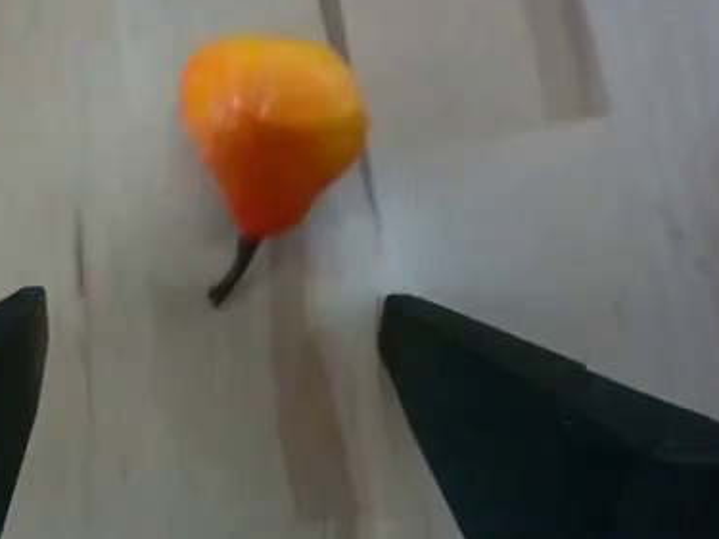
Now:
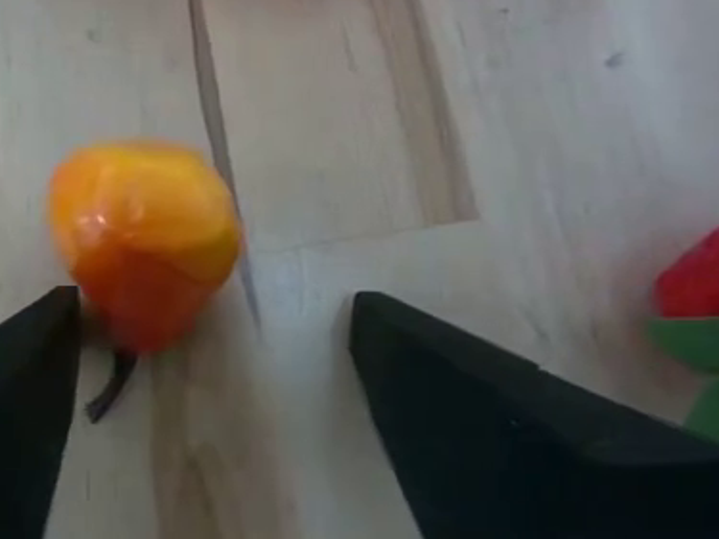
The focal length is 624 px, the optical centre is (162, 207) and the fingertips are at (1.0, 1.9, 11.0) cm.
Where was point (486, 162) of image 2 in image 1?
[619, 57]
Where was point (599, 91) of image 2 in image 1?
out of view
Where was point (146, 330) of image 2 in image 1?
[272, 215]
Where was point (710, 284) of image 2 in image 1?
out of view
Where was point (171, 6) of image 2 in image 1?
out of view
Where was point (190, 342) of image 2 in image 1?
[308, 237]
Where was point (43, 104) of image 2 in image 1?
[166, 12]
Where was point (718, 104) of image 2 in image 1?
out of view
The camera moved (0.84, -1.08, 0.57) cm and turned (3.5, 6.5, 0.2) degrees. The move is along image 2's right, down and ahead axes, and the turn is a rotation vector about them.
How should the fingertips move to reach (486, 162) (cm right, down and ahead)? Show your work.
Match in image 1: (619, 57)
Lens distortion: small
Corrected for the turn = (619, 57) rotated by (-3.5, -6.5, -0.2) degrees = (513, 105)
Parallax in y = 105 - 162 = -57 px
Pixels from centre = 105 - 207 = -102 px
Depth = (focal length · move down - pixels from centre · move ahead) / parallax = (624 · (-1.08) - (-102) · 0.57) / (-57) = (-673.92 - (-58.14)) / (-57) = -615.78 / (-57) = 10.8 cm
Right of the camera = (x - centre x) · depth / focal length = (486 - 162) · 10.8 / 624 = 5.6 cm
Down from the camera = (y - centre y) · depth / focal length = (162 - 207) · 10.8 / 624 = -0.8 cm
From the fingertips = (right, down, depth) - fingertips = (5.6, -0.8, 10.8) - (1.0, 1.9, 11.0) = (4.6, -2.7, -0.2) cm
If I closed now, would that point be between the fingertips? no
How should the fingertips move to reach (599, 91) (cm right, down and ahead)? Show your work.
Match in image 1: out of view, so can't triangulate
Depth by eye ≈ 10.8 cm
Right of the camera = (x - centre x) · depth / focal length = (599 - 162) · 10.8 / 624 = 7.6 cm
Down from the camera = (y - centre y) · depth / focal length = (91 - 207) · 10.8 / 624 = -2.0 cm
From the fingertips = (right, down, depth) - fingertips = (7.6, -2.0, 10.8) - (1.0, 1.9, 11.0) = (6.6, -3.9, -0.2) cm
If I closed now, would that point be between the fingertips? no
